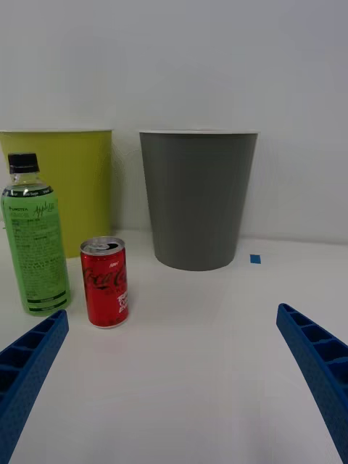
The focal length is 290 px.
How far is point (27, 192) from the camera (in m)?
0.322
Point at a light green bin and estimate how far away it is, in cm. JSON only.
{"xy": [76, 189], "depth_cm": 49.1}
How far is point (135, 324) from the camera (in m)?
0.363
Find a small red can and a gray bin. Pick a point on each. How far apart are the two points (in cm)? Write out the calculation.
Small red can: at (106, 284), depth ≈ 32.9 cm
Gray bin: at (196, 199), depth ≈ 44.1 cm
Gap across the image ≈ 16.0 cm
Depth gap = 44.1 - 32.9 = 11.2 cm
Straight-line distance = √(gap across the image² + depth gap²) = √(16.0² + 11.2²) = 19.5 cm
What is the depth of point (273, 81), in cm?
52.4
